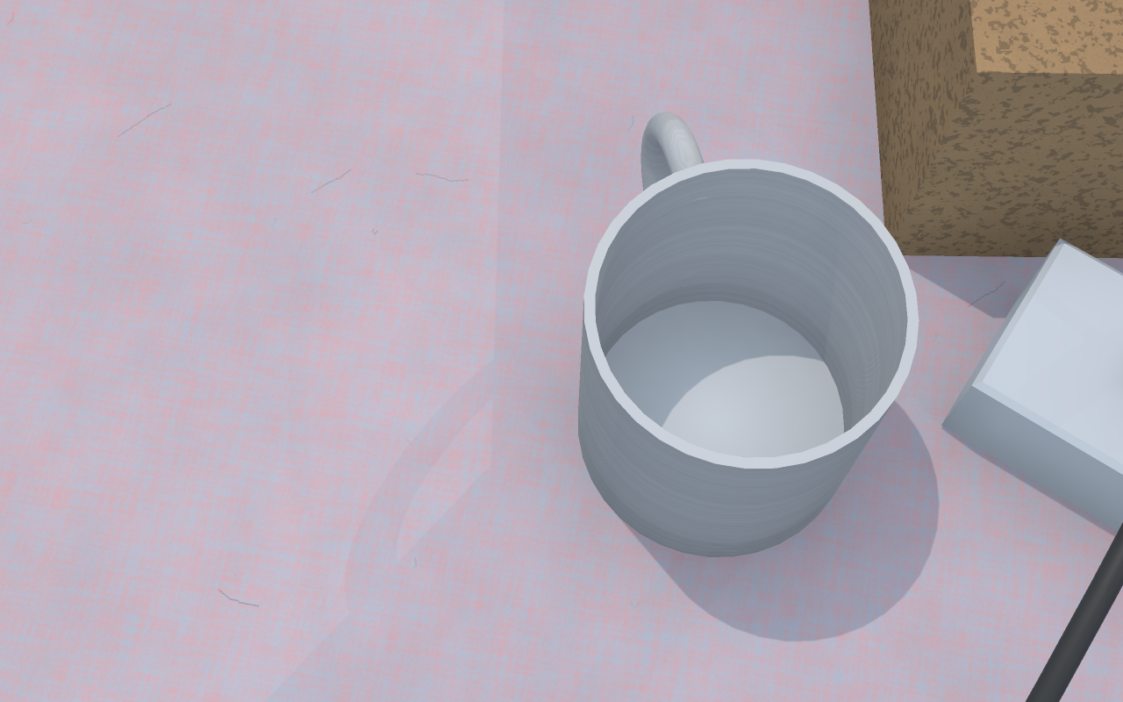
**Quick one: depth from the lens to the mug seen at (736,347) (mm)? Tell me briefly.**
The mug seen at (736,347) sits 511 mm from the camera.

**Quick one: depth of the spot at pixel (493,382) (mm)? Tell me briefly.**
The spot at pixel (493,382) sits 511 mm from the camera.

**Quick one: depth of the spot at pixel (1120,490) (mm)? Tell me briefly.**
The spot at pixel (1120,490) sits 467 mm from the camera.

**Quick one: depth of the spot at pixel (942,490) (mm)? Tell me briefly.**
The spot at pixel (942,490) sits 498 mm from the camera.

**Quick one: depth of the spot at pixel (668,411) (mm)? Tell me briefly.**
The spot at pixel (668,411) sits 503 mm from the camera.

